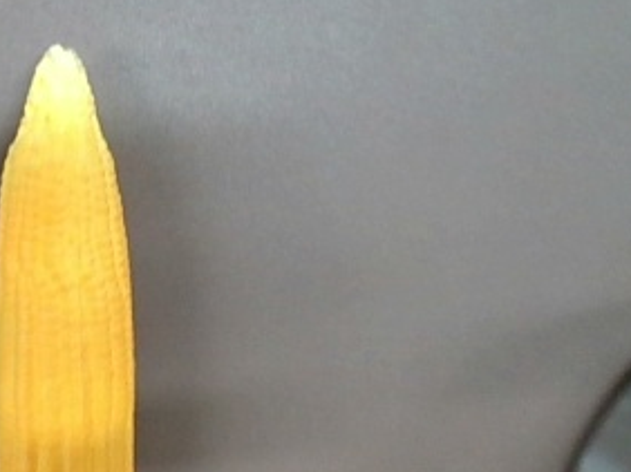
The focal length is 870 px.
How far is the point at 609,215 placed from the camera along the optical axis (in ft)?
1.110

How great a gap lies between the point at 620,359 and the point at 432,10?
0.489 ft

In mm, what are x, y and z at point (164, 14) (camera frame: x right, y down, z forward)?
(-50, -73, 292)

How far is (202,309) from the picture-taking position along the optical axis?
31.0 cm

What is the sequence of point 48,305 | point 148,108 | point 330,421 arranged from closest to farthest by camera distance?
point 48,305
point 148,108
point 330,421

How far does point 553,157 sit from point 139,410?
173mm

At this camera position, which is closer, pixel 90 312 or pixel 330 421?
pixel 90 312

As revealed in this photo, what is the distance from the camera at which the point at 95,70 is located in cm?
29.0

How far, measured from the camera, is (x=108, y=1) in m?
0.288

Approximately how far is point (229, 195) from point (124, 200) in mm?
37

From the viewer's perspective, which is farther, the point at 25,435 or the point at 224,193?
the point at 224,193

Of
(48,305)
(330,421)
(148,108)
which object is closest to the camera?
(48,305)

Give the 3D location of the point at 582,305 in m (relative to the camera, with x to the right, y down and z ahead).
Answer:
(0.098, 0.027, 0.342)

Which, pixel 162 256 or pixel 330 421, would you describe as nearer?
pixel 162 256

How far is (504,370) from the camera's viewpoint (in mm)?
339

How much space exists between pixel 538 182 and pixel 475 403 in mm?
84

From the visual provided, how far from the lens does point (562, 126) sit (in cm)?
32.9

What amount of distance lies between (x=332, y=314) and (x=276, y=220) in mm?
41

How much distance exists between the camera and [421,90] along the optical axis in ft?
1.035

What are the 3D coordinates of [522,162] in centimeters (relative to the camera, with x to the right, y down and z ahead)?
(7.1, -2.5, 32.8)

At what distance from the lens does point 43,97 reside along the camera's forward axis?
0.880ft

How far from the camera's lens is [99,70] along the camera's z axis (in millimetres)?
290

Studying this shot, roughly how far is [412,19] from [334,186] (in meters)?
0.060
